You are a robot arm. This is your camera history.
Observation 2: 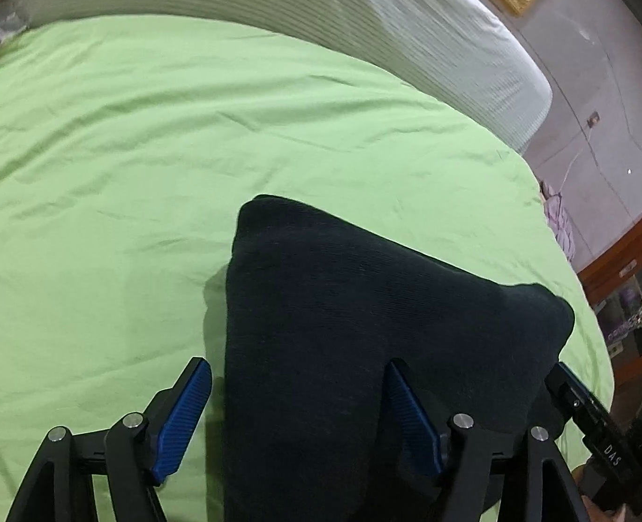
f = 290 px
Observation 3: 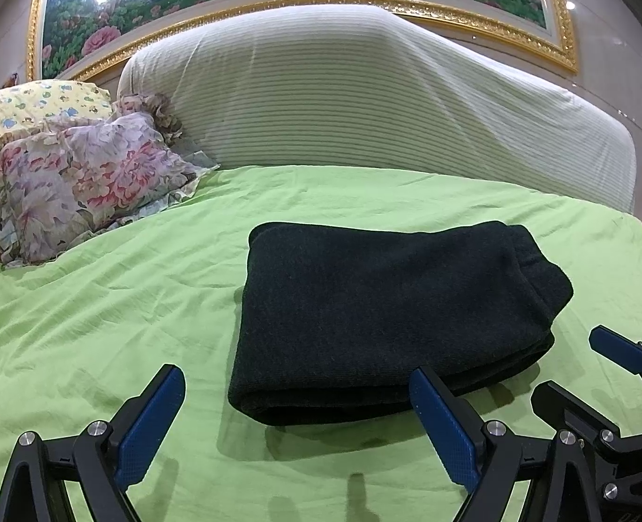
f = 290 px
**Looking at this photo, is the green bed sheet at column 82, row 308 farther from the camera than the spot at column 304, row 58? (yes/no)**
no

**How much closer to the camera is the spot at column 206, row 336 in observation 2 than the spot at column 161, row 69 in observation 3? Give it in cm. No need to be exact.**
37 centimetres

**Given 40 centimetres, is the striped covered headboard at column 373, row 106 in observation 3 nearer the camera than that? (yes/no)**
no

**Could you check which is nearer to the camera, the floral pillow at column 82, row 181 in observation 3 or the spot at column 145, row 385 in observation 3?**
the spot at column 145, row 385 in observation 3

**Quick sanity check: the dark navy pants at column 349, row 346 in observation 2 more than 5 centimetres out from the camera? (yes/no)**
yes

